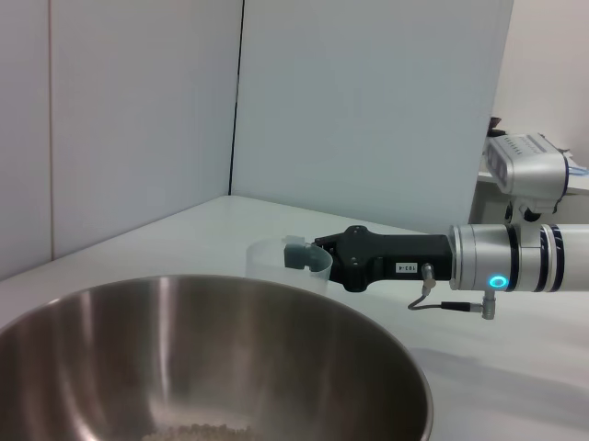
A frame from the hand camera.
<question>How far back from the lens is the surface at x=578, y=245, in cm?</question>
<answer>43.7 centimeters</answer>
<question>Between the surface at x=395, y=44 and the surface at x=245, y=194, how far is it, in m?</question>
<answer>0.347 meters</answer>
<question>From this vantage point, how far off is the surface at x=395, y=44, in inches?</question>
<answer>33.2 inches</answer>
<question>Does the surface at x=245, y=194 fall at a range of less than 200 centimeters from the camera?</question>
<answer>yes</answer>
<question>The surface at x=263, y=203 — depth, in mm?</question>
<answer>942 millimeters</answer>
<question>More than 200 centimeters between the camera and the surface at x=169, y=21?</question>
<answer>no</answer>
